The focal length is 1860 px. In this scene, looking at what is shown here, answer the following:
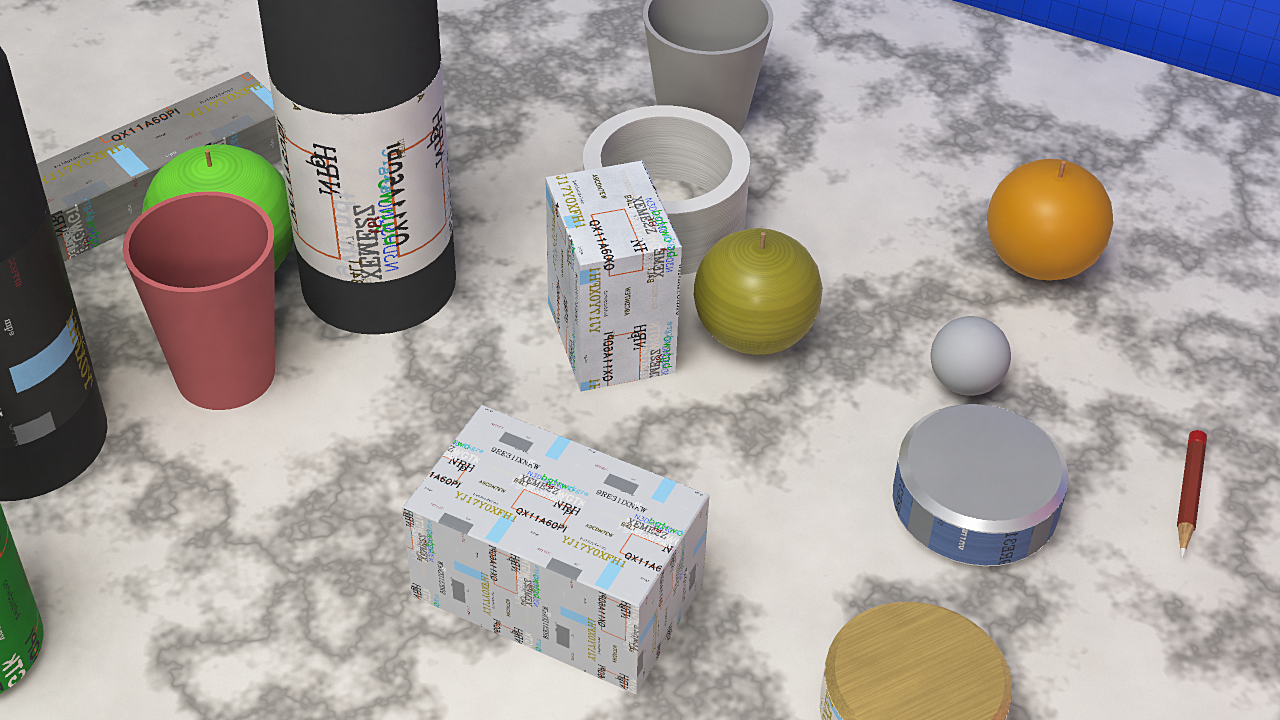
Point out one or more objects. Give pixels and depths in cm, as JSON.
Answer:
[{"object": "box", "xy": [557, 546], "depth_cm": 84.5}, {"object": "cup", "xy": [707, 72], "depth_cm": 110.3}]

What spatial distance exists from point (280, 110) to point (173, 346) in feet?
0.437

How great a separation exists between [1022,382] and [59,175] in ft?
1.829

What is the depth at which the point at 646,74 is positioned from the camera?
1.203 metres

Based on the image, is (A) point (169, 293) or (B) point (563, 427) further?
(B) point (563, 427)

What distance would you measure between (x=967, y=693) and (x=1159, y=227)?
0.393 m

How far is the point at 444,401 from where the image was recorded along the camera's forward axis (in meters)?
1.001

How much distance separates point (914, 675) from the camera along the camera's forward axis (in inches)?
33.17

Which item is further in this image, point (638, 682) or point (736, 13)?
point (736, 13)

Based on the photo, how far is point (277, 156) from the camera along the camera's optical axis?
3.711ft

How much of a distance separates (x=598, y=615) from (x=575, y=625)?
0.019 m

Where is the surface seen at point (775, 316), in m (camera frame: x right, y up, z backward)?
(0.072, 0.023, -0.987)

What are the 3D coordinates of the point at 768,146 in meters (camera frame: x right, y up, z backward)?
(0.080, 0.133, -1.155)

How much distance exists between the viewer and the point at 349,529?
36.95 inches

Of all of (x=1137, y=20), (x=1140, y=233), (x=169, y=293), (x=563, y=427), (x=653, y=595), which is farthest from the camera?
(x=1137, y=20)

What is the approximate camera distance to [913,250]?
1.092 meters

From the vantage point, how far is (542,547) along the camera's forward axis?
33.26 inches

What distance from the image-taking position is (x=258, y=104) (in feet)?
3.661
